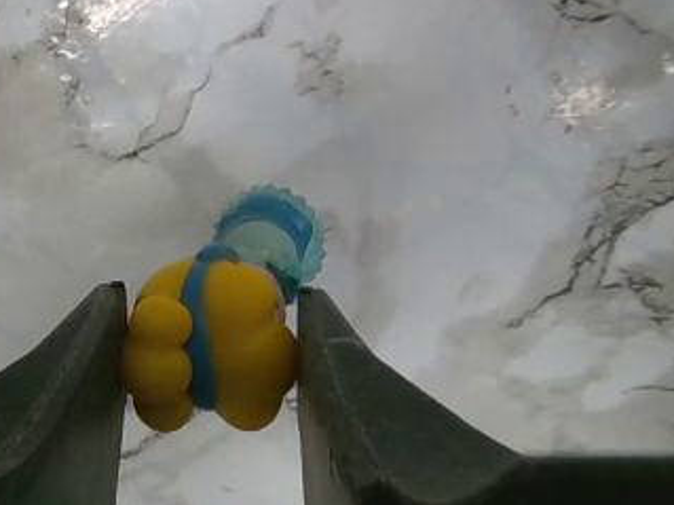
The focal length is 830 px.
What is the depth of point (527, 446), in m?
0.219
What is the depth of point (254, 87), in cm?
20.1
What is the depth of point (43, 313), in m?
0.224
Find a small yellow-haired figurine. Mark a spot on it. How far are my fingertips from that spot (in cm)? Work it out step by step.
Where the fingertips would meet: pixel (212, 309), depth ≈ 14.9 cm
Small yellow-haired figurine: pixel (208, 343), depth ≈ 13.4 cm
Ahead = object depth − fingertip depth = 13.4 − 14.9 = -1.5 cm
Right of the fingertips ≈ 0.0 cm
Down from the fingertips ≈ 0.4 cm
Straight-line distance = √(ahead² + right² + down²) = √((-1.5)² + 0.0² + 0.4²) = 1.6 cm
